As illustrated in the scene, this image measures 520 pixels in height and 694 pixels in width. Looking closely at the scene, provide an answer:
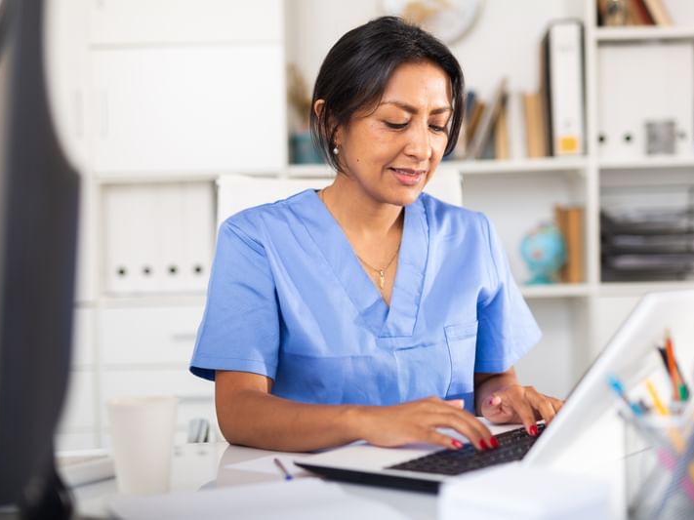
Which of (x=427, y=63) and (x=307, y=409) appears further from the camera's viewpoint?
(x=427, y=63)

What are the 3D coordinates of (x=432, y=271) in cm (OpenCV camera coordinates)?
(14, 2, 144)

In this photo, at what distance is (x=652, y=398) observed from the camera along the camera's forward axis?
0.75 m

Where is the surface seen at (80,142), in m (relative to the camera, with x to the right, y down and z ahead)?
(-0.78, -0.34, 2.68)

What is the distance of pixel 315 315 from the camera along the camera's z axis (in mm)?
1347

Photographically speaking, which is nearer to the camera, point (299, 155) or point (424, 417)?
point (424, 417)

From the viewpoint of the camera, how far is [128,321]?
267cm

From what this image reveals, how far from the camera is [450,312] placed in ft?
4.63

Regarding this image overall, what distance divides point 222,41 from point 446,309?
60.8 inches

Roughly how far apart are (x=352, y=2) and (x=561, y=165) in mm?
851

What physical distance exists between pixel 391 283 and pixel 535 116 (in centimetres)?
152

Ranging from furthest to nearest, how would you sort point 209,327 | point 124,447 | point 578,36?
point 578,36 → point 209,327 → point 124,447

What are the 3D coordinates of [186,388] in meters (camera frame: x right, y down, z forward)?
(-0.46, 0.37, 2.64)

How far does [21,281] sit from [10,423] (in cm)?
7

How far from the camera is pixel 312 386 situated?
1.34 meters

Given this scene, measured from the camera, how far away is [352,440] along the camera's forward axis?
1.01m

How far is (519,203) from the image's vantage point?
2.95 metres

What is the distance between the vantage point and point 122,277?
109 inches

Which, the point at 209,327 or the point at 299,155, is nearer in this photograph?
the point at 209,327

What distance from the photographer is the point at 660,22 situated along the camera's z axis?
267 cm

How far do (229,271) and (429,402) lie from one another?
440 millimetres

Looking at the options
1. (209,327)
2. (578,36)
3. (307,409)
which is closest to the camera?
(307,409)

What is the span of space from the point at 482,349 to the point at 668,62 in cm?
157
